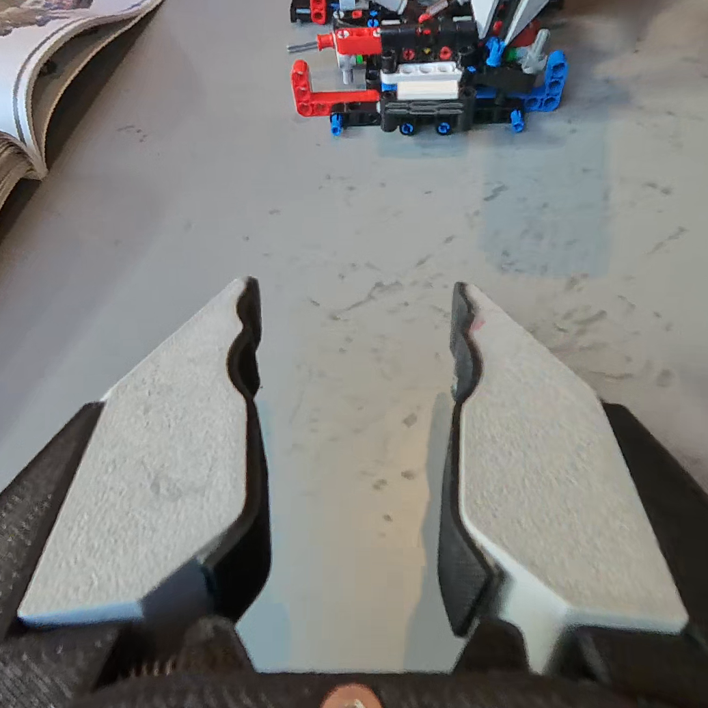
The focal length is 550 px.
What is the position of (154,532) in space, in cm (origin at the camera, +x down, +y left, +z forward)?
(2.3, 2.6, 7.2)

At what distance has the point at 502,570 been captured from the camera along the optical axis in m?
0.07

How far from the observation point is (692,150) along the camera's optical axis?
0.23 m

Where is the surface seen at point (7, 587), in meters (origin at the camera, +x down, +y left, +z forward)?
(0.027, 0.040, 0.066)

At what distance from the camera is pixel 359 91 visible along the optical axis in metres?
0.24

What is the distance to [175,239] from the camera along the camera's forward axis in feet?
0.75

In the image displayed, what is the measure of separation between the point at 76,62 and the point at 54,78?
0.01 meters

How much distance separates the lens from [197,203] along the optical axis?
0.24m

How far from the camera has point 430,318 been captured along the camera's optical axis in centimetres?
19.9

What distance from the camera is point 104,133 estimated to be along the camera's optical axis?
263 mm

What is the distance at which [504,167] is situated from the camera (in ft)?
0.76

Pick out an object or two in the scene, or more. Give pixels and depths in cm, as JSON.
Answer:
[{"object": "half-built model", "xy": [419, 21], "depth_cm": 23.6}]
